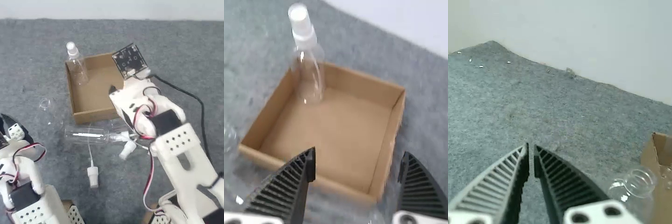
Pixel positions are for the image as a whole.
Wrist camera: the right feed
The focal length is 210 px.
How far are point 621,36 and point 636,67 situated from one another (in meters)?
0.08

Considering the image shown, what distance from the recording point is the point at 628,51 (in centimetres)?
49.4

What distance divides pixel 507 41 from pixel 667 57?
17.74 inches

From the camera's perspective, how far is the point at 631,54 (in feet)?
1.62

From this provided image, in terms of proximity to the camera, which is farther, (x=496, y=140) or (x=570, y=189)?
(x=496, y=140)

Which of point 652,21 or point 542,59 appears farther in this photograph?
point 542,59

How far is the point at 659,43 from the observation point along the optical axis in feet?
1.50

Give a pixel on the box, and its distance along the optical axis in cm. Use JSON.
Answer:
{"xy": [670, 196], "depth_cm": 29.2}

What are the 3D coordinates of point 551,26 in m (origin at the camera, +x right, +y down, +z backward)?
(-0.023, -0.222, -0.550)

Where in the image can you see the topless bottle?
(633, 186)

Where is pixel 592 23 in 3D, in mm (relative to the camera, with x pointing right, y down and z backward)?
(74, -205, -498)

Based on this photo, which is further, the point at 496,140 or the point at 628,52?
the point at 628,52

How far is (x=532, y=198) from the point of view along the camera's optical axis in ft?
0.87

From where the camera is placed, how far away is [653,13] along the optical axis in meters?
0.43

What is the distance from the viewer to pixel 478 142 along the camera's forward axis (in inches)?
13.53

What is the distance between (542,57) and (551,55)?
1.30 inches

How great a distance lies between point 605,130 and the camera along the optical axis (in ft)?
1.34

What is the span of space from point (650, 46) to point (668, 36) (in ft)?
0.12

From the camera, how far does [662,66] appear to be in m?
0.48
